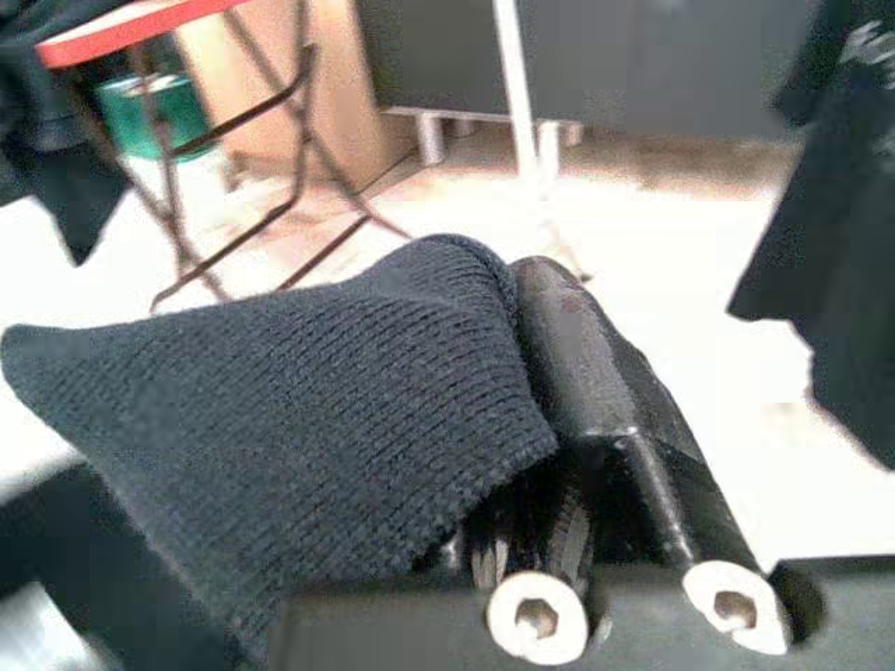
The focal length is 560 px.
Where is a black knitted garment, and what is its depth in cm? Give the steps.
Pixel: (290, 439)
Edges: (119, 497), (536, 408)
Size in the image = √((536 - 119)² + (497 - 408)²) = 426 px
Actual size ≈ 4.5 cm
Depth = focal length · actual size / size in the image = 560 · 4.5 / 426 = 5.9 cm
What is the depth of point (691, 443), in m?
0.06
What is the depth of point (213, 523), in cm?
5.5
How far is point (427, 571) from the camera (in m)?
0.06
